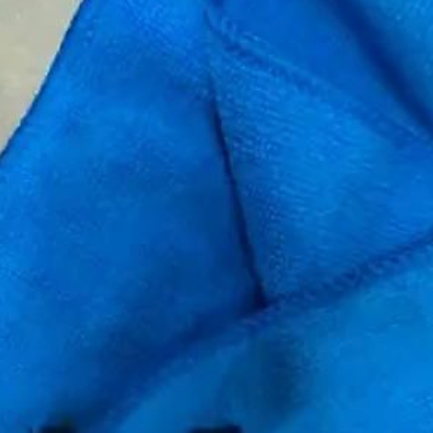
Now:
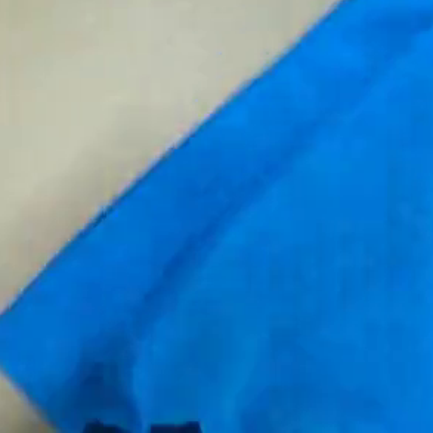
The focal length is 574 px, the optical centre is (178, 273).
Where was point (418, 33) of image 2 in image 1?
[100, 193]
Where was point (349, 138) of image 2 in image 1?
[67, 356]
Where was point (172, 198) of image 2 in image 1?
out of view
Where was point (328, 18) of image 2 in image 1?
out of view
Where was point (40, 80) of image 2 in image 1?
out of view
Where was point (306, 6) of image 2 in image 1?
out of view
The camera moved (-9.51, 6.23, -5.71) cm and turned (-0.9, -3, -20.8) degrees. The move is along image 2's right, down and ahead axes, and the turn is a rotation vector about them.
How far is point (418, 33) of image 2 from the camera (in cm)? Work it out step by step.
Match in image 1: (100, 193)
Lens distortion: small
Corrected for the turn = (100, 193) rotated by (0.9, 3, 20.8) degrees = (165, 167)
Parallax in x = 165 - 418 = -253 px
Pixels from centre = 165 - 178 = -13 px
Depth = (focal length · move right - pixels from centre · move ahead) / parallax = (574 · (-9.51) - (-13) · (-5.71)) / (-253) = (-5458.74 - 74.23) / (-253) = -5532.97 / (-253) = 21.9 cm
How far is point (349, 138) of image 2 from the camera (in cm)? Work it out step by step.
Match in image 1: (67, 356)
Lens distortion: small
Corrected for the turn = (67, 356) rotated by (0.9, 3, 20.8) degrees = (77, 307)
Parallax in x = 77 - 349 = -272 px
Pixels from centre = 77 - 178 = -101 px
Depth = (focal length · move right - pixels from centre · move ahead) / parallax = (574 · (-9.51) - (-101) · (-5.71)) / (-272) = (-5458.74 - 576.71) / (-272) = -6035.45 / (-272) = 22.2 cm
